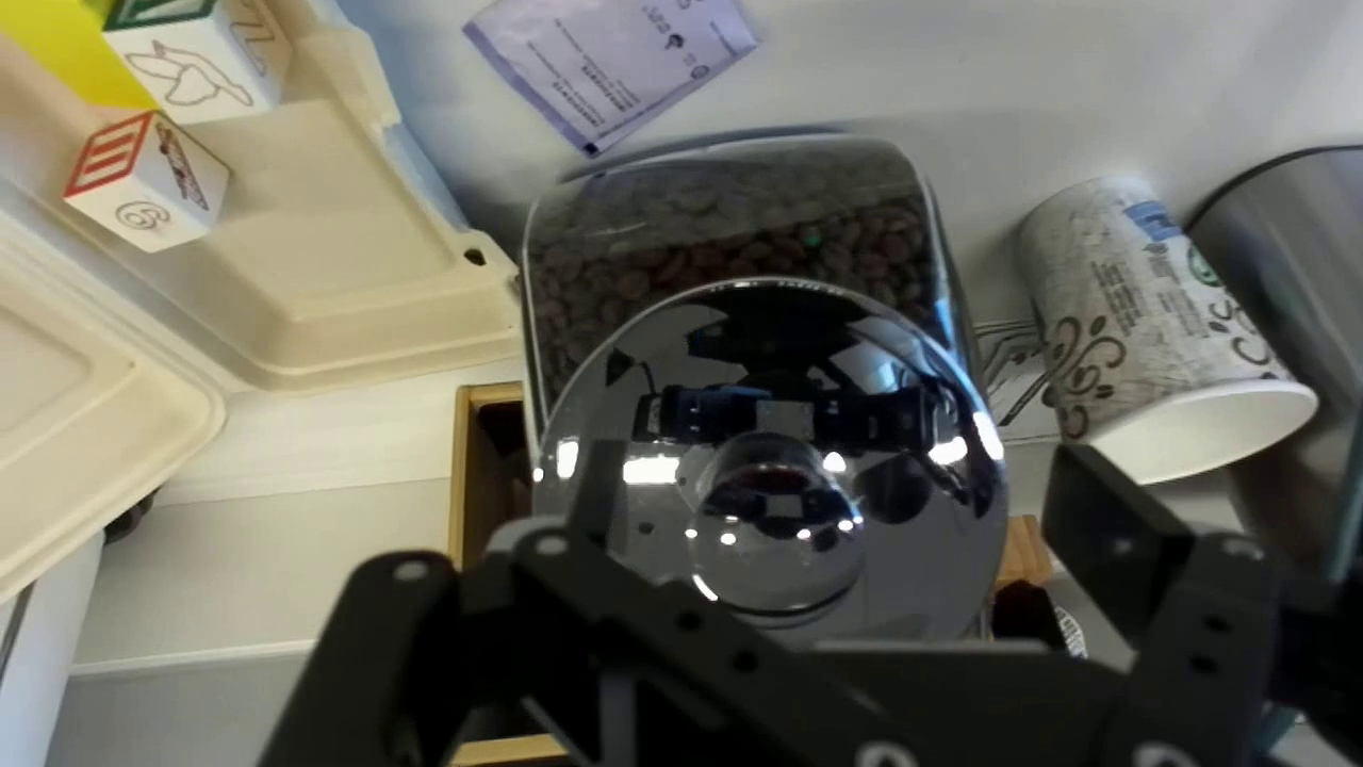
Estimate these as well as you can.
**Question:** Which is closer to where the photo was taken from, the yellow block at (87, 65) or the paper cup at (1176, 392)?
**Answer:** the yellow block

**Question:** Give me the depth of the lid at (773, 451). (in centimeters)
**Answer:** 19.6cm

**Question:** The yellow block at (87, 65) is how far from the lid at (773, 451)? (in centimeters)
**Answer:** 22.7cm

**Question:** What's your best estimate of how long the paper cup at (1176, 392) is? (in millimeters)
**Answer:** 131mm

